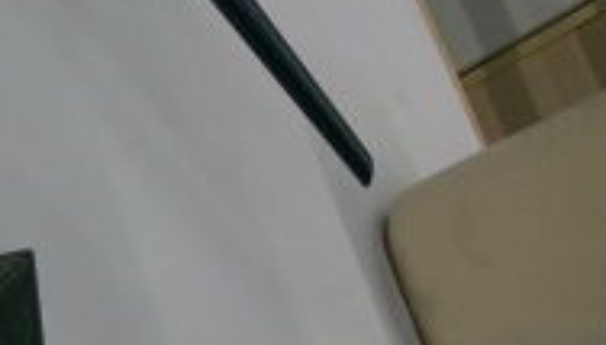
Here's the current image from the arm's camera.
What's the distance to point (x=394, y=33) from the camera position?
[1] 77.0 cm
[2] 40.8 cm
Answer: 2
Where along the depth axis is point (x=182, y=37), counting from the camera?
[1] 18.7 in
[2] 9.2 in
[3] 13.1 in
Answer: 2
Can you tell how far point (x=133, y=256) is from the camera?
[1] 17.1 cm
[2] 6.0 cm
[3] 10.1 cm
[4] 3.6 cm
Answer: 1
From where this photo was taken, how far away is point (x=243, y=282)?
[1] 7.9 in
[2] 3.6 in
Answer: 1
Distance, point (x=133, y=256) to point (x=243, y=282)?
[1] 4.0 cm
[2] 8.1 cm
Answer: 1
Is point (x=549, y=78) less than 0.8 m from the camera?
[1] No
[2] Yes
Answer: 1
